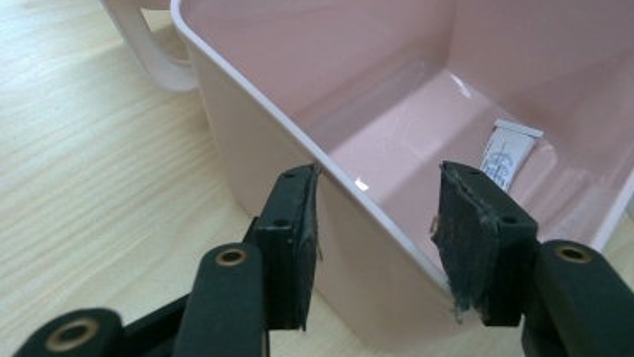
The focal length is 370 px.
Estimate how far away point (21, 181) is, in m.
0.217
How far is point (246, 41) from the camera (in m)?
0.178
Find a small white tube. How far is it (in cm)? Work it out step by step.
Location: (510, 154)
Opposite edges: (489, 141), (523, 161)
Size in the image = √((523 − 489)² + (161 − 141)²) = 39 px
Physical size ≈ 2.6 cm
Depth = focal length × physical size / size in the image = 370 × 2.6 / 39 = 24.7 cm
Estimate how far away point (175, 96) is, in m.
0.266
